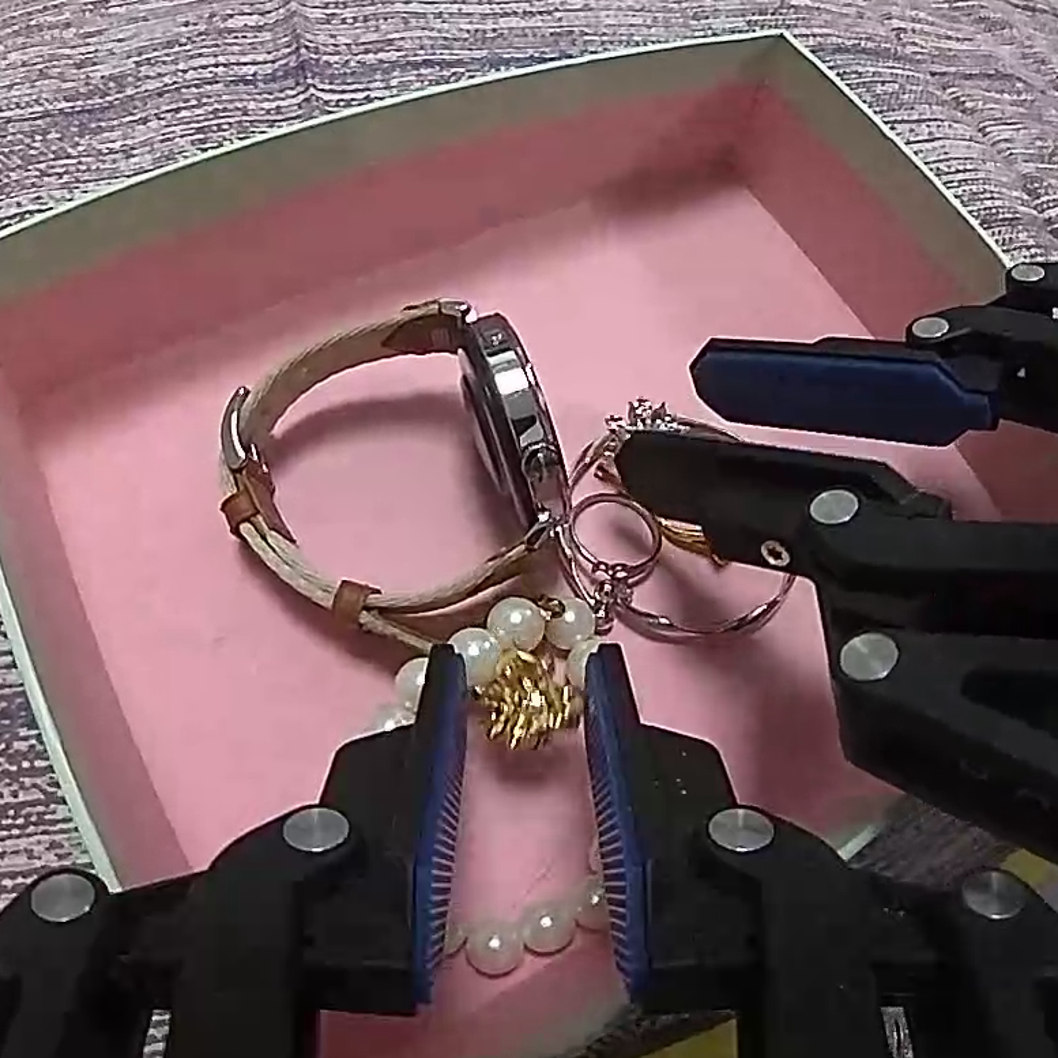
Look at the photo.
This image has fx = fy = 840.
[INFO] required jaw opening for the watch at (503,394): 56 mm
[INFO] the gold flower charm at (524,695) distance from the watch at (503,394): 49 mm
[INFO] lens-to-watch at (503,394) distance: 134 mm
